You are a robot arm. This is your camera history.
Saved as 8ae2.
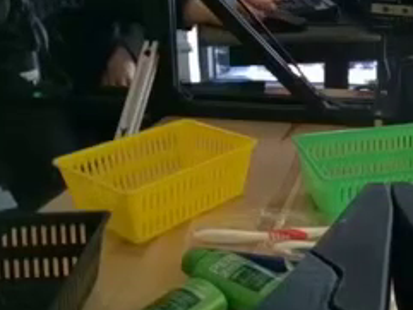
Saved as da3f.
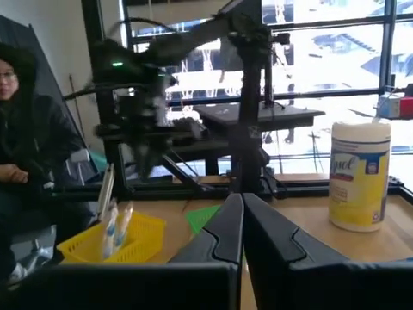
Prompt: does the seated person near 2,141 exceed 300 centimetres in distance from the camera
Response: No

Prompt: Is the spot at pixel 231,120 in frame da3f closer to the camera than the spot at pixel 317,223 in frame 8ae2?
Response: No

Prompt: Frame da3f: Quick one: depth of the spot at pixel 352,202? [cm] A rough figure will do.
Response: 51 centimetres

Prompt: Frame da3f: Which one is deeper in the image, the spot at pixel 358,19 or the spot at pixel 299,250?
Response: The spot at pixel 358,19

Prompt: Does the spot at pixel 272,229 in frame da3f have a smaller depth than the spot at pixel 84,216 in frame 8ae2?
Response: Yes

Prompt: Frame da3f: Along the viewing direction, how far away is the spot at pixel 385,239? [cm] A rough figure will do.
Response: 50 centimetres

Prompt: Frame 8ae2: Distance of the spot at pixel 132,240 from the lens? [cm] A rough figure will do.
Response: 50 centimetres

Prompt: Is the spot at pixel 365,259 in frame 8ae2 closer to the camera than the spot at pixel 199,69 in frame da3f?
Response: Yes

